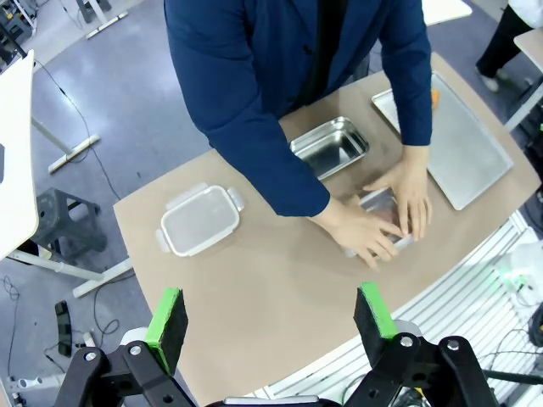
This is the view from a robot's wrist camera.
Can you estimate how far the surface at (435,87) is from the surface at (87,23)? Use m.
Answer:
3.55 m
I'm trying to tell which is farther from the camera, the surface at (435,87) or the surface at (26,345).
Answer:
the surface at (26,345)
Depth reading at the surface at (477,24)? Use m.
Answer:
2.19 m
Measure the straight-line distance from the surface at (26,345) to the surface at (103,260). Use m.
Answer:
0.97 m
